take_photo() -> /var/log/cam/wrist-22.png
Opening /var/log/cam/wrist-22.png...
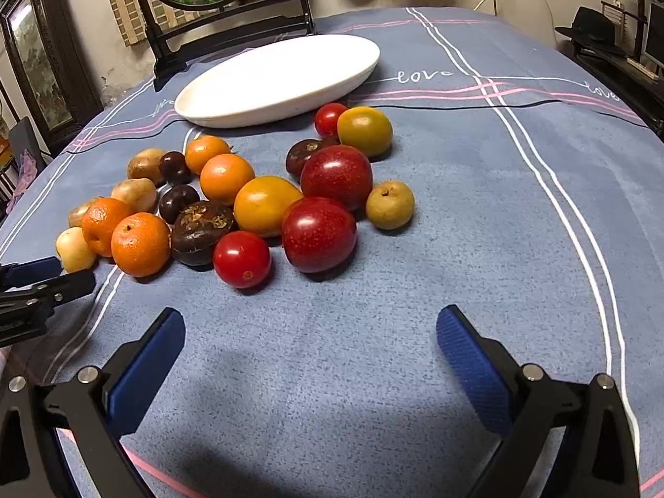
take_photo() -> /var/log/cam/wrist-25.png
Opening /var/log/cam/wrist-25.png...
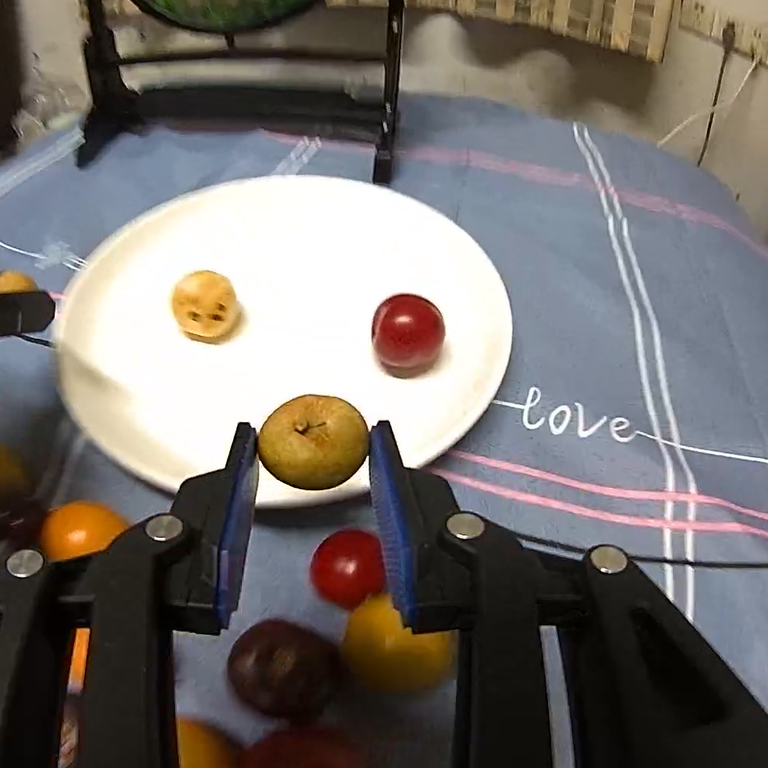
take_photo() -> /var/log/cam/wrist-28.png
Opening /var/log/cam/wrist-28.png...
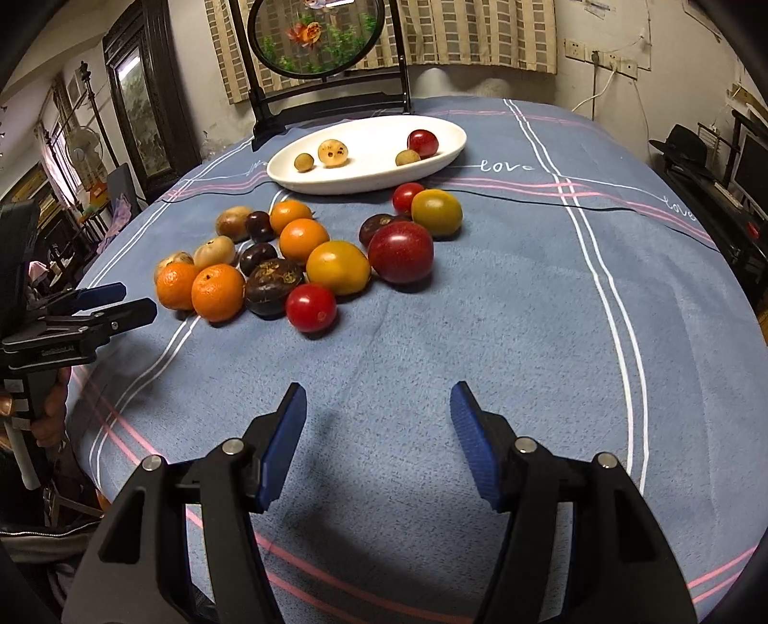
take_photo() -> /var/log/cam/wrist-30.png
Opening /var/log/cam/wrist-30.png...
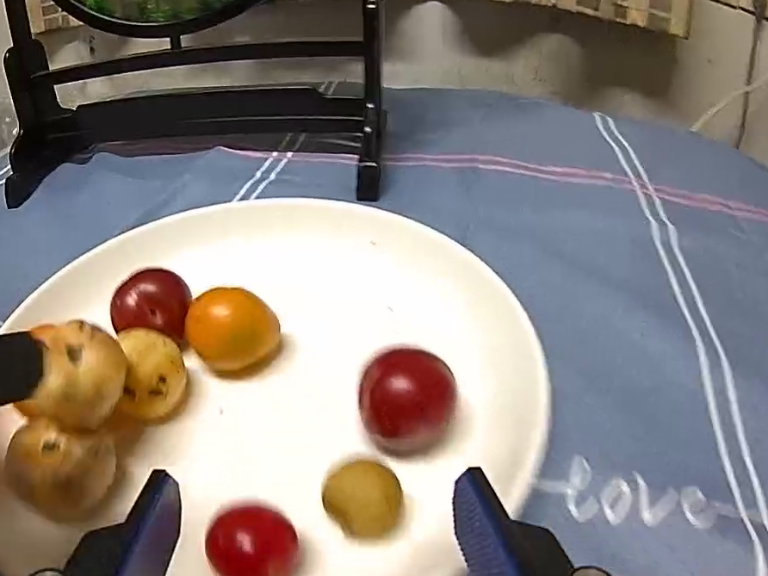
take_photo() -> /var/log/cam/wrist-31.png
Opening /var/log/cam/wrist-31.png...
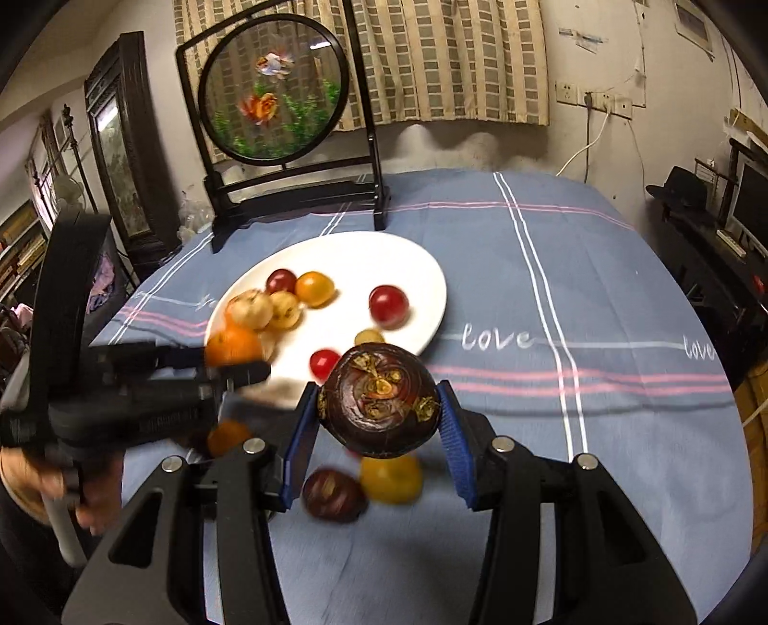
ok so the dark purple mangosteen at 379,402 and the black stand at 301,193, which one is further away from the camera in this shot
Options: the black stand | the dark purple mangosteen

the black stand

